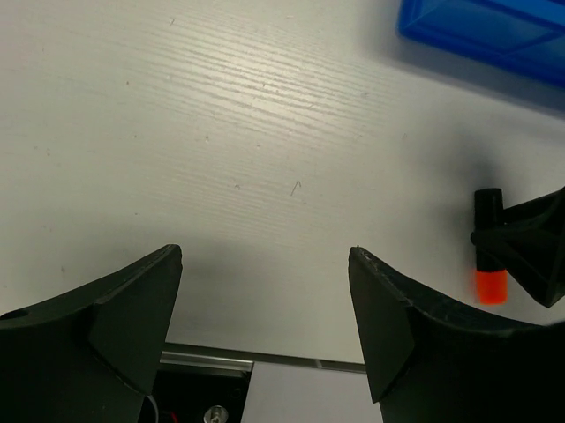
Along the camera's viewing axis, pixel column 26, row 218 is 243 millimeters out.
Measured in 3D, the distance from pixel column 358, row 265 to pixel column 313, row 136 is 162 millimeters.
The z-distance from the camera to pixel column 346, row 351 is 309 millimeters.
The camera depth at pixel column 313, row 136 is 271 millimeters.
Between pixel column 341, row 33 and pixel column 112, row 322, the nearer to the camera turns out to be pixel column 112, row 322.
Of pixel column 358, row 265 and pixel column 299, row 250, the shallower in depth is pixel column 358, row 265.
